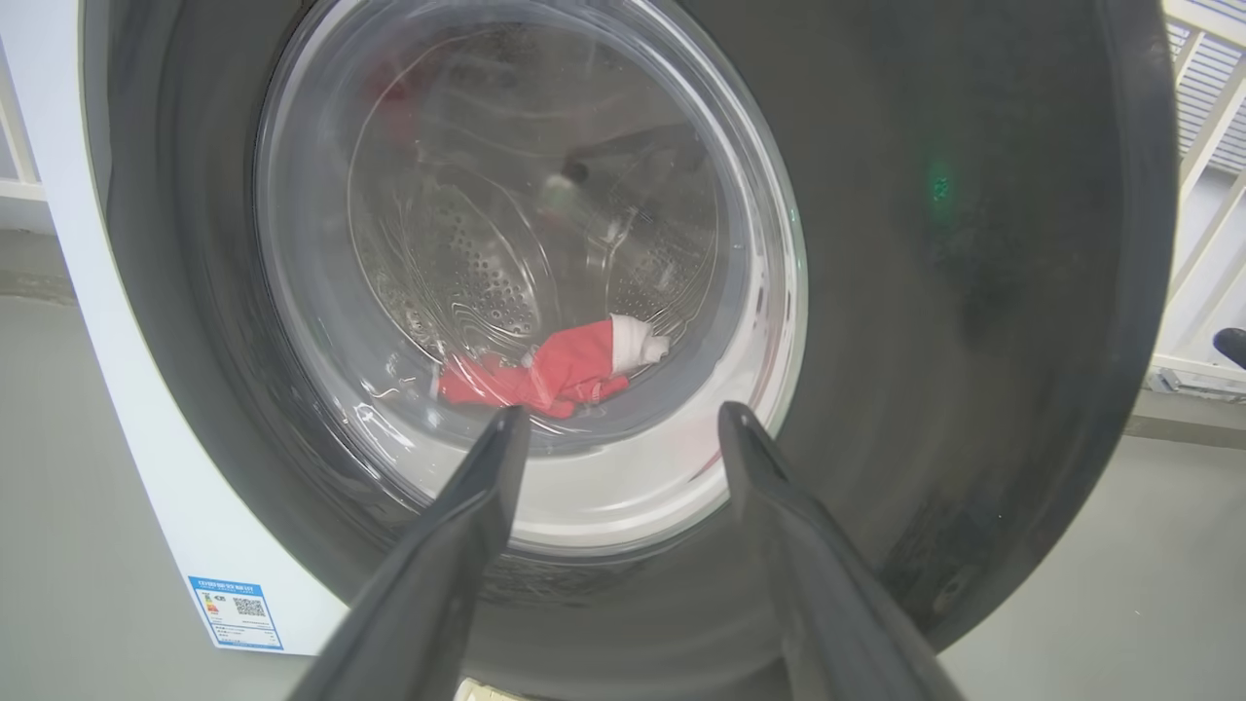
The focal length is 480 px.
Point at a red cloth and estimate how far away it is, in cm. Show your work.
Pixel: (568, 381)
Opposite edges: (451, 401), (611, 362)
Span in pixels = √((611 - 451)² + (401 - 362)²) = 165 px
Real span ≈ 14.2 cm
Depth = focal length × real span / span in pixels = 480 × 14.2 / 165 = 41.3 cm
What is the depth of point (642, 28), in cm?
26.3
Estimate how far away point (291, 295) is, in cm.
30.9
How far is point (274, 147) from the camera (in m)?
0.265
